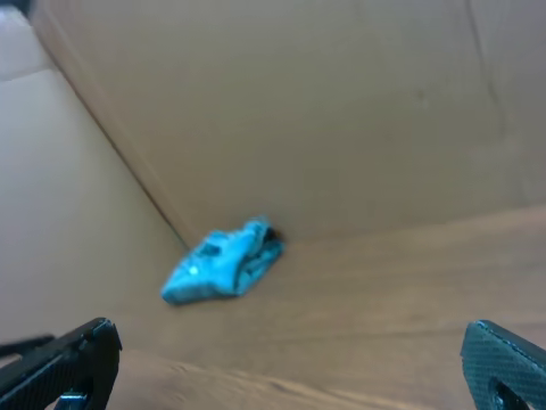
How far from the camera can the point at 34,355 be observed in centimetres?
7.3

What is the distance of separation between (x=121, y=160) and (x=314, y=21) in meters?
0.724

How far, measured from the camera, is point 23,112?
36.47 inches

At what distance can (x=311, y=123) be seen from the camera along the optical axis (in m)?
0.682

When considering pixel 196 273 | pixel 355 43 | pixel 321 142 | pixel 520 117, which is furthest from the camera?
pixel 196 273

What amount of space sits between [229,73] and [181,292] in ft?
1.505

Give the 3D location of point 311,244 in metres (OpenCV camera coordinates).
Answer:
(0.084, 0.085, 0.803)

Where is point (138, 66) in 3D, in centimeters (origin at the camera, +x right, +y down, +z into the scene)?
(-30.9, -31.8, 85.9)

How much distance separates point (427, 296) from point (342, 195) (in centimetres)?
30.0

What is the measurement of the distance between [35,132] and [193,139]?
0.411 meters

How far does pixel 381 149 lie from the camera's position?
2.062 feet

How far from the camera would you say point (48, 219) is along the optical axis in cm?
93.2

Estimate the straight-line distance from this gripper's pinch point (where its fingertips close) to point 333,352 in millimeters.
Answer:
384

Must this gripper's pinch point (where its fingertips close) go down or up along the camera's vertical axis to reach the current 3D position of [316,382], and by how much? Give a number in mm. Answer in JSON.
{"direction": "down", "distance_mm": 163}

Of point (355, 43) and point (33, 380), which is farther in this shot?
point (355, 43)

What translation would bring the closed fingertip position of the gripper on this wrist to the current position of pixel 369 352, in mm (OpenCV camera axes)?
(106, 134, 322)

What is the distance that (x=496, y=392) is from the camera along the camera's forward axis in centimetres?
8.0

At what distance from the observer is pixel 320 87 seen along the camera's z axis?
0.636 metres

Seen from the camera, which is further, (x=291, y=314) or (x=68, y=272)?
(x=68, y=272)

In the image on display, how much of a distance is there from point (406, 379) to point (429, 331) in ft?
0.227

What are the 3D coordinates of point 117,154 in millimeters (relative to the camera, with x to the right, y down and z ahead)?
(-443, -145, 1075)

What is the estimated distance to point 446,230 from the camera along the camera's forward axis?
587mm

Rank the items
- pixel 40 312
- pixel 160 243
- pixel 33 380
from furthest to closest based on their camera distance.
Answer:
pixel 160 243
pixel 40 312
pixel 33 380

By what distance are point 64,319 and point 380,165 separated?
2.727 feet

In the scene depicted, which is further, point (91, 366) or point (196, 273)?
point (196, 273)

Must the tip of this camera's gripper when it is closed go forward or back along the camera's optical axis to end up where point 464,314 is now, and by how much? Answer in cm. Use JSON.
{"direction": "forward", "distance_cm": 30.4}

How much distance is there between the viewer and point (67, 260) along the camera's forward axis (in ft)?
3.112
